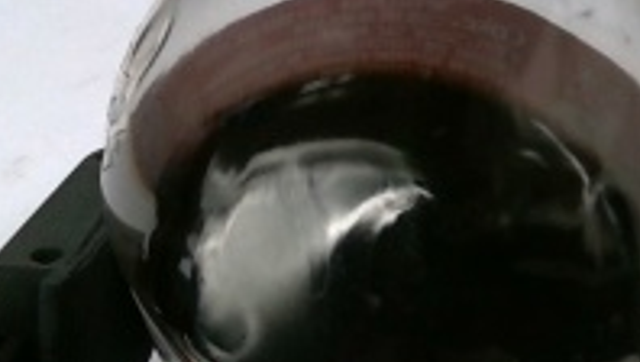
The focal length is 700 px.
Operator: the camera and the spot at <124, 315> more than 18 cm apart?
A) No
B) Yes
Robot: A
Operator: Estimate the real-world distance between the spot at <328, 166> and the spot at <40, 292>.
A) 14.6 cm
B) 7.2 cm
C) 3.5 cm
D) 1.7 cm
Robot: C
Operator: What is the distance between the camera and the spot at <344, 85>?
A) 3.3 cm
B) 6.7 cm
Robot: B
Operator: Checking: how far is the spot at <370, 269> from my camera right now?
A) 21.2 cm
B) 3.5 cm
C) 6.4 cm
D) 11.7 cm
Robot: C
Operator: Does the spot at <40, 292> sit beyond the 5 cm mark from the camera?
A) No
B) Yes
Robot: B
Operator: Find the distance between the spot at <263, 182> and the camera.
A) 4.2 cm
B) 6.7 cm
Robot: B
